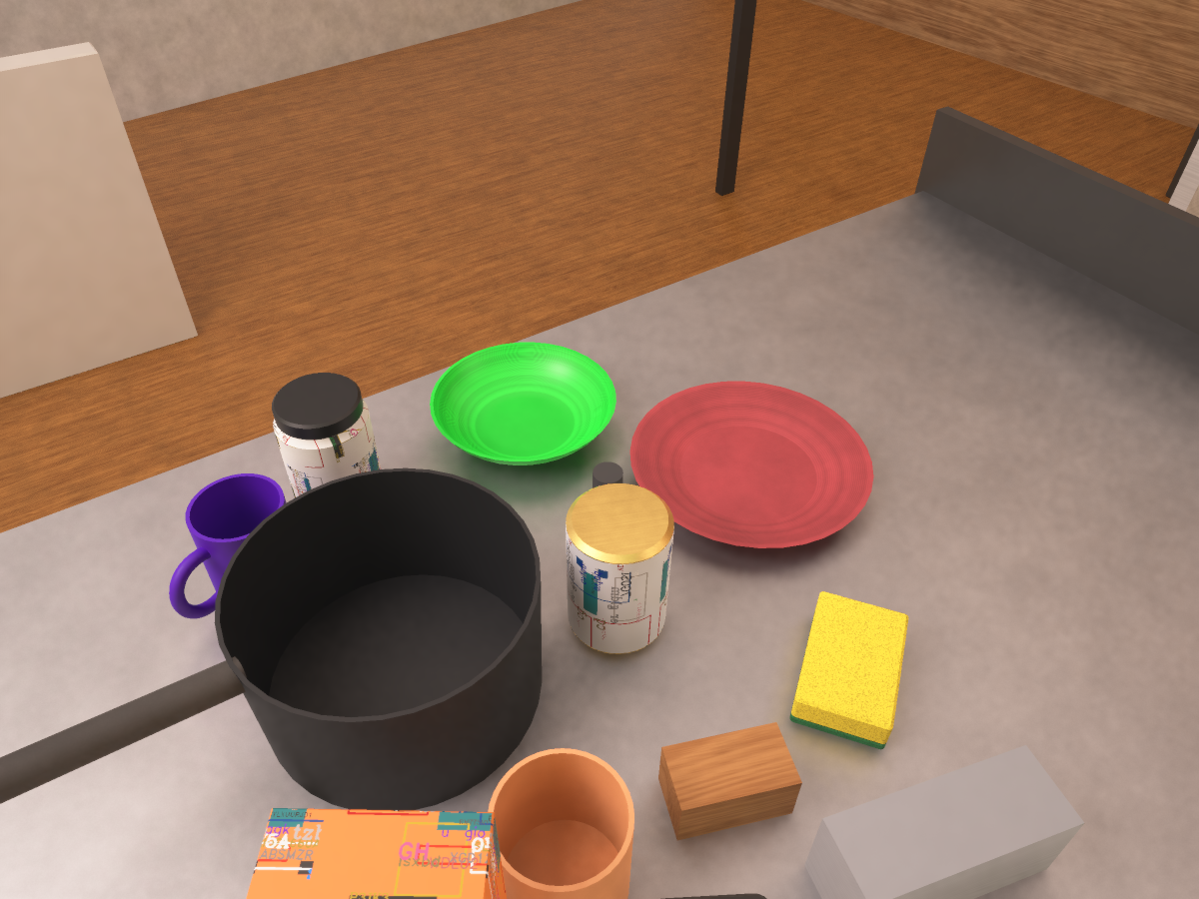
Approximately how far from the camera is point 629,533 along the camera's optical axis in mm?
613

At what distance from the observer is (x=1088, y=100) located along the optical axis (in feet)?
11.309

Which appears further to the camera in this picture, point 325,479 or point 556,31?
point 556,31

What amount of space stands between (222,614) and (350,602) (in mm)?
146

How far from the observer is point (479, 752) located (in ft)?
1.884

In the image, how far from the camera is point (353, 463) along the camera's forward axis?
709mm

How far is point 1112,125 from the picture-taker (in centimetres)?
328.5

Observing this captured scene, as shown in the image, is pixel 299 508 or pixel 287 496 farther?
pixel 287 496

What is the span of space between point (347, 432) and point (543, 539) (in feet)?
0.588

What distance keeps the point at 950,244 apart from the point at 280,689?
0.896 m

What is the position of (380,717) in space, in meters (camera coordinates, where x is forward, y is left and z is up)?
(0.506, 0.121, -0.148)

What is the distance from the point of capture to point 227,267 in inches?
100.04

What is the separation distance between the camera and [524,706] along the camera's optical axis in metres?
0.601

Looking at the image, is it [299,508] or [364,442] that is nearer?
[299,508]

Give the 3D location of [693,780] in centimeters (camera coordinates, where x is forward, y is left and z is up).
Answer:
(56.0, -5.8, -20.2)

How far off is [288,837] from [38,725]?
336mm

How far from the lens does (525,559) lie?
0.628m
